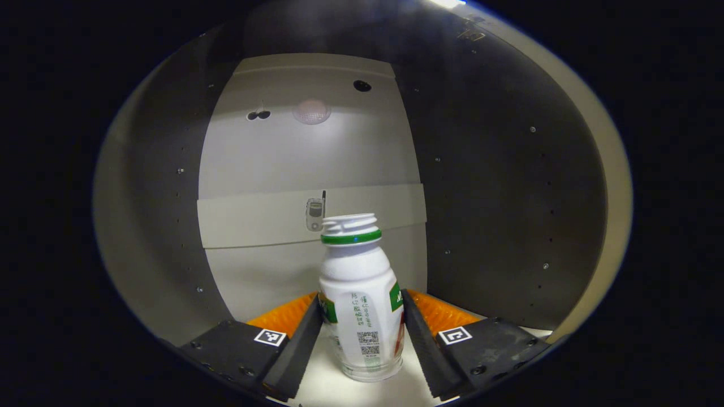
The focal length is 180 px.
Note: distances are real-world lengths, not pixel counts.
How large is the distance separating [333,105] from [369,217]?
25.0 cm

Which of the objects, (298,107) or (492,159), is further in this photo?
(298,107)

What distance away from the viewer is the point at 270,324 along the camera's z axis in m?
0.078

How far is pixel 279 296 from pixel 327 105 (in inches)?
13.41

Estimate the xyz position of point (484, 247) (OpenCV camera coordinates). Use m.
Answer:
(0.159, 0.061, 0.188)

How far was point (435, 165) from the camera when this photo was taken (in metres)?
0.259

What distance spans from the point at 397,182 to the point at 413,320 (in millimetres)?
227

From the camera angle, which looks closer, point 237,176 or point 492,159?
point 492,159

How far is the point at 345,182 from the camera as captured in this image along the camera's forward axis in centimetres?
25.1

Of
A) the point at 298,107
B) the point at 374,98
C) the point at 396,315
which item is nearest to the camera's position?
the point at 396,315

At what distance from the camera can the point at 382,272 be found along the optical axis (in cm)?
10.3

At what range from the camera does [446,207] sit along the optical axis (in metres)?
0.249

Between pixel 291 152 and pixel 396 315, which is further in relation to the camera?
pixel 291 152

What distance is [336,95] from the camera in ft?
0.851

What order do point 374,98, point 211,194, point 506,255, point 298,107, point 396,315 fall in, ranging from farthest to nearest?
point 374,98 > point 298,107 > point 211,194 > point 506,255 > point 396,315

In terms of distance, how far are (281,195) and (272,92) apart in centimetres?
20.8

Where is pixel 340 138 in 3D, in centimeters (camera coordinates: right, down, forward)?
(-3.0, -11.6, 25.5)

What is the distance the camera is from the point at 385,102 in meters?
0.289

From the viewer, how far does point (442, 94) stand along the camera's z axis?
0.675ft

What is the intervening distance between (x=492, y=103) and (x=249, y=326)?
0.313 m

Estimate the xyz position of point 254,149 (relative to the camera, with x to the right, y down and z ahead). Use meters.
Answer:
(-0.149, -0.090, 0.212)

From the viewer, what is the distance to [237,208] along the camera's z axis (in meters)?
0.198

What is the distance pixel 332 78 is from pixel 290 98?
99 millimetres
